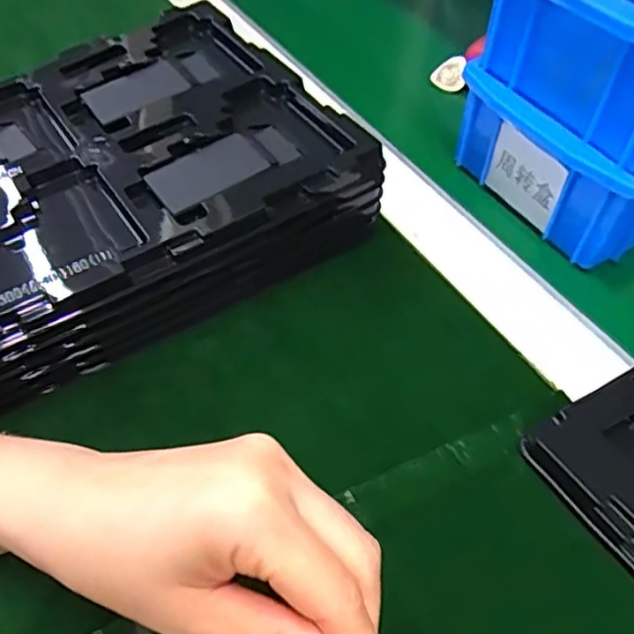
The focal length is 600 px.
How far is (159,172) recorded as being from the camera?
0.345 m

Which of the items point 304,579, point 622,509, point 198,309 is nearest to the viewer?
point 304,579

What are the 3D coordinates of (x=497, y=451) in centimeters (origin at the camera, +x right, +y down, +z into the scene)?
(8.4, 6.6, 29.5)

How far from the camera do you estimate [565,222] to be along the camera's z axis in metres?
0.377

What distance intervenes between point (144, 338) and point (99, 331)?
0.030 meters

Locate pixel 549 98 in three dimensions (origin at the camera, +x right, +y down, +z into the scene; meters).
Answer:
(0.118, -0.110, 0.361)

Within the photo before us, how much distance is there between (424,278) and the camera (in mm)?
368

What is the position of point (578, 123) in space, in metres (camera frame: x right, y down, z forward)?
(0.129, -0.094, 0.349)

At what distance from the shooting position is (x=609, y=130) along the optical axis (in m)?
0.336

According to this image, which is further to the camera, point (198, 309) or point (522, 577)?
point (198, 309)

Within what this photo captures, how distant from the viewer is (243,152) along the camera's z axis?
1.156 ft

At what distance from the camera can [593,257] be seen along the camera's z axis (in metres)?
0.373

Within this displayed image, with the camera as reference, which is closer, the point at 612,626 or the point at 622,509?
the point at 612,626

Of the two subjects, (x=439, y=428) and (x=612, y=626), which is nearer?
(x=612, y=626)

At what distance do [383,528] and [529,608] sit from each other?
67 millimetres

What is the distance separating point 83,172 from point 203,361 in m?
0.132

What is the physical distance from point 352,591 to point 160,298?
0.195 metres

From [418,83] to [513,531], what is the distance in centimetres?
90.2

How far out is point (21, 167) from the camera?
13.53 inches

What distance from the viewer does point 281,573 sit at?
0.536 feet

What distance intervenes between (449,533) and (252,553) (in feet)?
0.440

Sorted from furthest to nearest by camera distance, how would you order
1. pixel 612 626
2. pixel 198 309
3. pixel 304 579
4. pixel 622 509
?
1. pixel 198 309
2. pixel 622 509
3. pixel 612 626
4. pixel 304 579

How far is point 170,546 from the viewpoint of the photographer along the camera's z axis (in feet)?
0.531
